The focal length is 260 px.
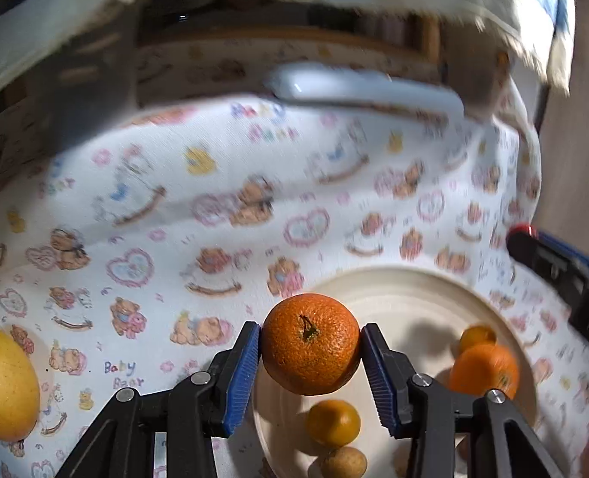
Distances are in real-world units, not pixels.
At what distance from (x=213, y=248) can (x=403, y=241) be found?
17.5 cm

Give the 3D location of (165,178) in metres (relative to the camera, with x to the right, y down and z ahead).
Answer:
(-0.071, -0.035, 0.131)

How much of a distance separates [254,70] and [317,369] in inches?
9.13

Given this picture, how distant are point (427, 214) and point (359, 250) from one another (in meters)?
0.082

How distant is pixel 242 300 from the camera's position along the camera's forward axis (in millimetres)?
198

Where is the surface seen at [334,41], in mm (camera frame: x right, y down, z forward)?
(41, -226, 235)

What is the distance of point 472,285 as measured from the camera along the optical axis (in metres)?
0.258

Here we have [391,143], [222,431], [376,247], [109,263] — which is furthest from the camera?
[376,247]

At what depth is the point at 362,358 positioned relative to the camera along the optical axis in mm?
106

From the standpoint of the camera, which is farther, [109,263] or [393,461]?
[109,263]

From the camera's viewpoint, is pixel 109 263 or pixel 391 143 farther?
pixel 391 143

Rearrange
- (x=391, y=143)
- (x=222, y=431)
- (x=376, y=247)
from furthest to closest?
(x=376, y=247) > (x=391, y=143) > (x=222, y=431)

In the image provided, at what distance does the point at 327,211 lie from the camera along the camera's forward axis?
7.62 inches

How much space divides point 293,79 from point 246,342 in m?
0.139

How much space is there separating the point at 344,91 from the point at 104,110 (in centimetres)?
14.4

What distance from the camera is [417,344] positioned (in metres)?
0.166

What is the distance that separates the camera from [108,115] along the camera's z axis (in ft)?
0.383

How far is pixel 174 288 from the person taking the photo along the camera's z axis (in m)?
0.179

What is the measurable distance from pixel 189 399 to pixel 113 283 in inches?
5.45

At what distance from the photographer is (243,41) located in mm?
204

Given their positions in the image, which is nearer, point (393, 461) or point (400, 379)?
point (400, 379)

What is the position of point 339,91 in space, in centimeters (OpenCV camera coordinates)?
(2.5, -8.8, 13.6)

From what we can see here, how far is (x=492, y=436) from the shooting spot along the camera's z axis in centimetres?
3.9
